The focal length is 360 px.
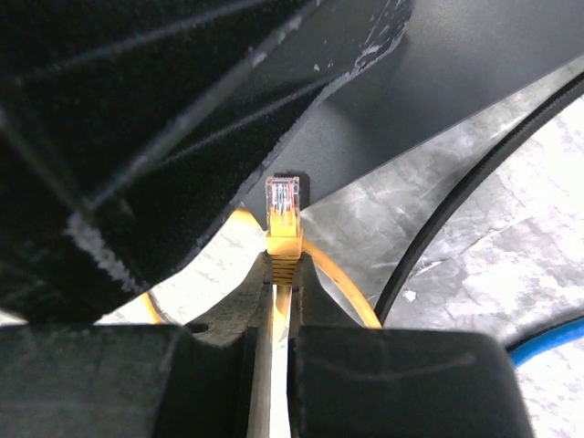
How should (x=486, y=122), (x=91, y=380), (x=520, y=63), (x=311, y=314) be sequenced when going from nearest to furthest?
1. (x=91, y=380)
2. (x=311, y=314)
3. (x=520, y=63)
4. (x=486, y=122)

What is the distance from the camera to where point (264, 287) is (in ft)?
0.34

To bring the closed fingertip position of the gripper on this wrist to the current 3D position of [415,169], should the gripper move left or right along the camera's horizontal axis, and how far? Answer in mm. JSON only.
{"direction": "right", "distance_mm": 52}

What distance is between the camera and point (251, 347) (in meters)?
0.06

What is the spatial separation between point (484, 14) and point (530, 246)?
0.09 metres

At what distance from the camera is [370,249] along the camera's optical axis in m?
0.16

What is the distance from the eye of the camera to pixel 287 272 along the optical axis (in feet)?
0.41

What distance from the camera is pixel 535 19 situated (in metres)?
0.10

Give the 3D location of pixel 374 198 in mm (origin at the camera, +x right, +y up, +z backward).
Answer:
(32, 8, -152)

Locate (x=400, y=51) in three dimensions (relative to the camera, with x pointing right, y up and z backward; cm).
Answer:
(3.1, 5.1, -10.9)

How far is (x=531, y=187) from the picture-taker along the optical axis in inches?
5.39

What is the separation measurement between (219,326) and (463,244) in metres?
0.12

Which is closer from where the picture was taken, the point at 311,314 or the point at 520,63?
the point at 311,314

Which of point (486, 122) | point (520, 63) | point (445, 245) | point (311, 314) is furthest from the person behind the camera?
point (445, 245)

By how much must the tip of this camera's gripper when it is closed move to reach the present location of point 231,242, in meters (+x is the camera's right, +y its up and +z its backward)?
(-0.028, 0.006, -0.028)

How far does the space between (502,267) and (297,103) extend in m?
0.13

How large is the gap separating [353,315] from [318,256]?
46 millimetres

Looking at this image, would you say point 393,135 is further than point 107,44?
Yes

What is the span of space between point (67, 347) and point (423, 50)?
114mm

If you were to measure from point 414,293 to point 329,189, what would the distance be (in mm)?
71

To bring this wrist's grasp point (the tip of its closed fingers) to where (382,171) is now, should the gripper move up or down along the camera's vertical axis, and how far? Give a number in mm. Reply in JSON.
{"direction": "up", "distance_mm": 37}

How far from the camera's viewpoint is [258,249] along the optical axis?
0.17 metres

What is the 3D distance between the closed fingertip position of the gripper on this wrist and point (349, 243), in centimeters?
3.2

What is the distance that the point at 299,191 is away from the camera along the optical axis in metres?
0.13

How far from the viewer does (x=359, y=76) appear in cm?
11.4

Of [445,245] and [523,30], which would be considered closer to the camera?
[523,30]

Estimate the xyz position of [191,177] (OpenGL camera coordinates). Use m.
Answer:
(-0.015, 0.005, -0.049)
